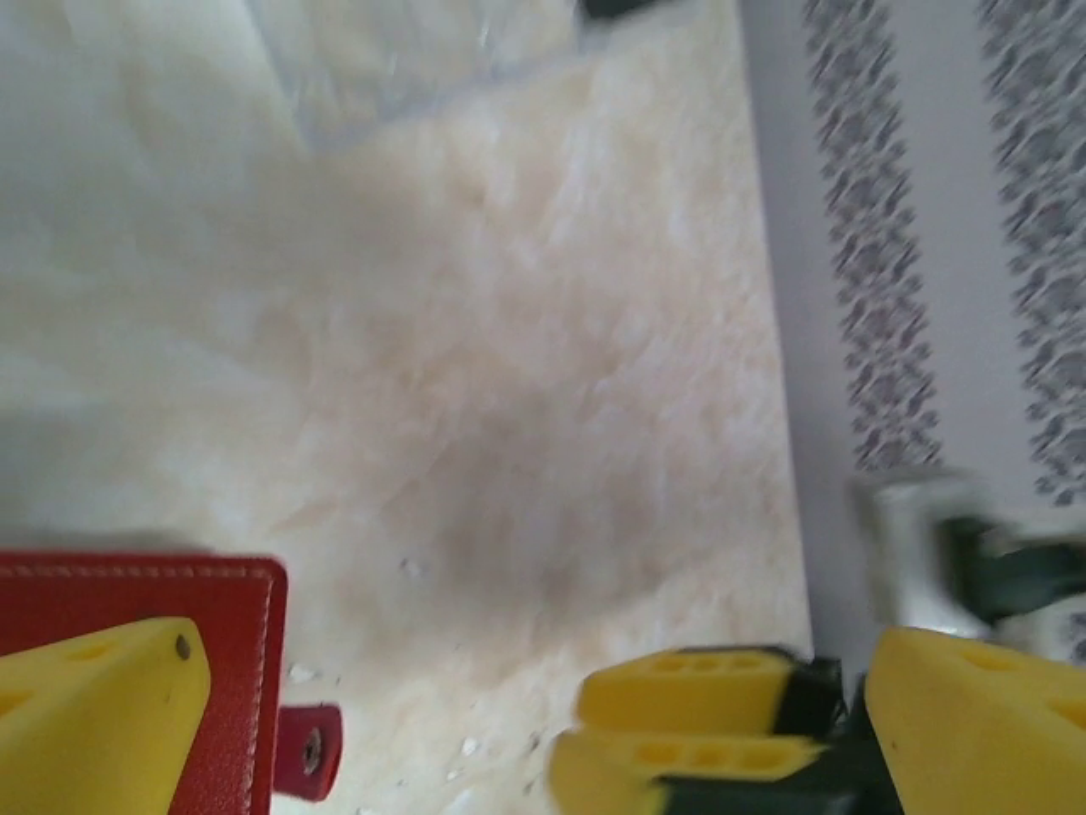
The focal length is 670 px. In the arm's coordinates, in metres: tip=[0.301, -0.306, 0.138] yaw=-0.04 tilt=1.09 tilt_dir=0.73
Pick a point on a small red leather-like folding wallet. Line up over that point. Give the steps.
Small red leather-like folding wallet: pixel (243, 646)
Going straight down, the gripper lands at: (282, 626)
Offset right in the picture ≈ -0.007 m
Offset up in the picture ≈ -0.003 m
Picture right, in the arm's axes = (cos(yaw), sin(yaw)) = (cos(-0.04), sin(-0.04)) = (0.999, -0.040)
Picture up, in the arm's axes = (-sin(yaw), cos(yaw)) = (0.040, 0.999)
Move = offset right × picture right + offset up × picture up = -0.007 × (0.999, -0.040) + (-0.003) × (0.040, 0.999) = (-0.007, -0.003) m
Goal = tip + move = (0.301, -0.306) + (-0.007, -0.003) = (0.294, -0.309) m
Distance to move = √((-0.007)² + (-0.003)²) = 0.008 m
Lined up to begin with (within 0.02 m)? 0.008 < 0.02, so yes
